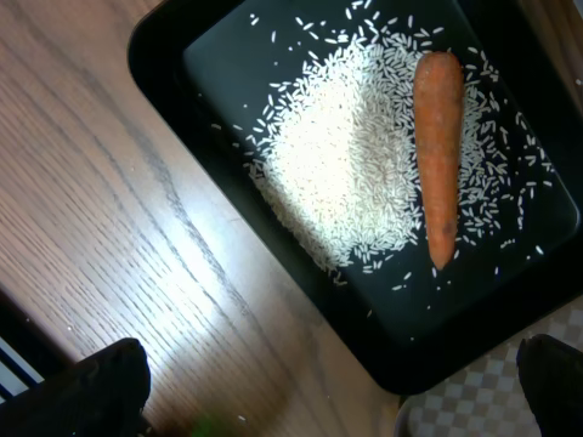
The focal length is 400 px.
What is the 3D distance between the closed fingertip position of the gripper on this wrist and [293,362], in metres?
0.210

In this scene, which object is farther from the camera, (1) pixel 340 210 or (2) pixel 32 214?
(2) pixel 32 214

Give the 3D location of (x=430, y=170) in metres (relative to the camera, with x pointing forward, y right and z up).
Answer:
(0.230, 0.084, 0.029)

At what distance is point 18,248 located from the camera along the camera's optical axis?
0.937 ft

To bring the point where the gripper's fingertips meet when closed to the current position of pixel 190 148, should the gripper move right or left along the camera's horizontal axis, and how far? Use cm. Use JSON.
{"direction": "left", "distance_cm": 6.5}

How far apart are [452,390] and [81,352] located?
0.274 meters

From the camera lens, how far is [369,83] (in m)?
0.239

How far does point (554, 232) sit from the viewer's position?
0.253m

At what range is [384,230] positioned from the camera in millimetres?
259

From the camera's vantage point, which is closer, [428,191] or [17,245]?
[428,191]

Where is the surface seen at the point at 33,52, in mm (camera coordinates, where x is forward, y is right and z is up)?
(254, -156, 101)

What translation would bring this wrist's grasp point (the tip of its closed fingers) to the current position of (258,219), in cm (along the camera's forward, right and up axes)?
(16.2, -2.9, 3.4)

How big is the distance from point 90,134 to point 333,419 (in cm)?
26.5

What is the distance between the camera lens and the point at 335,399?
11.69 inches

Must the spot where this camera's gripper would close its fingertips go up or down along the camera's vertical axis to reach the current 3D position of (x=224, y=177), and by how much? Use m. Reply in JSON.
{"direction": "up", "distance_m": 0.059}

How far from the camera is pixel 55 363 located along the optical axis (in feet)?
0.984

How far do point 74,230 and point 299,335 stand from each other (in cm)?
17.0

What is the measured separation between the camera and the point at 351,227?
0.855 feet

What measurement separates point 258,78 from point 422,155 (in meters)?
0.111

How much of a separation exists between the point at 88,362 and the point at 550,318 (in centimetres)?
28.8

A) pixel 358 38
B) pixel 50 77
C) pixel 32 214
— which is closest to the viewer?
pixel 358 38

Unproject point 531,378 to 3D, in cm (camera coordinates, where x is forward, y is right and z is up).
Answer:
(8.2, 5.3, -3.5)

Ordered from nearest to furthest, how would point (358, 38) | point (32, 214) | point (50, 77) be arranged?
1. point (358, 38)
2. point (50, 77)
3. point (32, 214)

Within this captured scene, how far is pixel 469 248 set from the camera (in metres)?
0.259

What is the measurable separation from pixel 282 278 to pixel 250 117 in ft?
0.362

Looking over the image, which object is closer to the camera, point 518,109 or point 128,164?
point 518,109

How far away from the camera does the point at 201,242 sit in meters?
0.275
